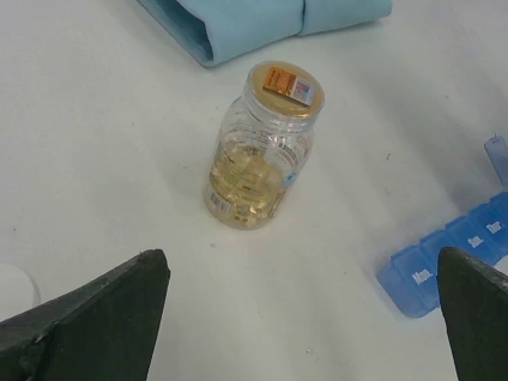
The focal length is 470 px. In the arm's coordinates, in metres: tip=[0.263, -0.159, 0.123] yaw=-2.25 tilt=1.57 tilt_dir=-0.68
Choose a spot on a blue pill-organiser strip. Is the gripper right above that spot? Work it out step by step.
Blue pill-organiser strip: pixel (507, 222)
Where the gripper would land: (229, 375)
Offset right in the picture ≈ 0.186 m
Offset up in the picture ≈ 0.120 m
Picture right, in the arm's axes = (cos(yaw), sin(yaw)) = (cos(-2.25), sin(-2.25)) = (-0.628, -0.778)
Picture up, in the arm's axes = (-sin(yaw), cos(yaw)) = (0.778, -0.628)
Move = offset right · picture right + offset up · picture up = 0.186 · (-0.628, -0.778) + 0.120 · (0.778, -0.628) = (-0.023, -0.220) m
Goal = tip + move = (0.263, -0.159) + (-0.023, -0.220) = (0.240, -0.379) m
Length of the move = √((-0.023)² + (-0.220)²) = 0.221 m
Lined up (within 0.02 m)? 0.221 ≥ 0.02, so no
